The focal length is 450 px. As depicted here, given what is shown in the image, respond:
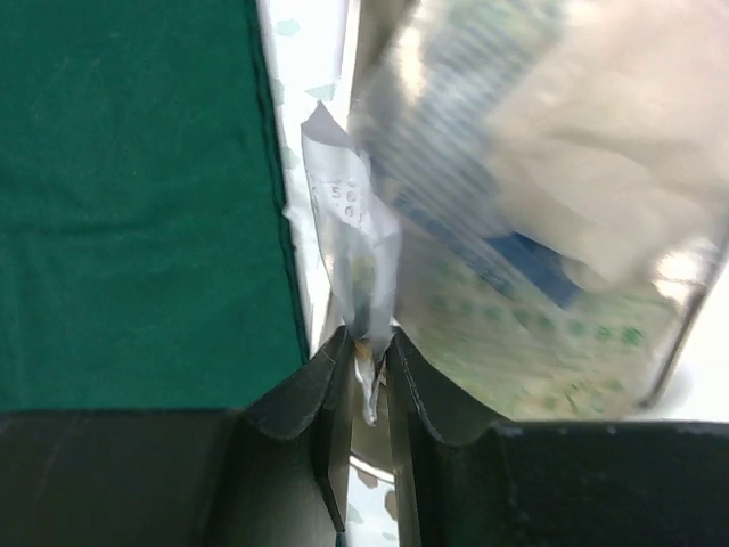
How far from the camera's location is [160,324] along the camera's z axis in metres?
0.26

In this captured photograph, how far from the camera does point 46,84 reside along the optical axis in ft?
0.75

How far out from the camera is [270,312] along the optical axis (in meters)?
0.22

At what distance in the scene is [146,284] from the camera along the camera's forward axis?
0.25m

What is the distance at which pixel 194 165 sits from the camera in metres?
0.21

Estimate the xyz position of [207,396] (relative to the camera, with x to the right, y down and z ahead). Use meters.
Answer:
(-0.097, 0.067, 0.261)

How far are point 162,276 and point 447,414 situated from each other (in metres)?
0.21

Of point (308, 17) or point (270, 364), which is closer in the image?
point (308, 17)

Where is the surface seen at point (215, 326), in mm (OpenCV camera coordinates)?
(-85, 25, 240)

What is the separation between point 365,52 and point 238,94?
2.42 inches

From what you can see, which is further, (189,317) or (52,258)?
(52,258)

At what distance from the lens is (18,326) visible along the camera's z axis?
31.0cm

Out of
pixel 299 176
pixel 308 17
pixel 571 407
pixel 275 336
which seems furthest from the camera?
pixel 275 336

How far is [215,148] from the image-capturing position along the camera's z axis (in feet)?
0.67

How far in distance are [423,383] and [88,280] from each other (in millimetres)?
253

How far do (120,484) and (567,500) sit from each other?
3.1cm

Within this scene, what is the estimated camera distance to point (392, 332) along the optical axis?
0.13 metres
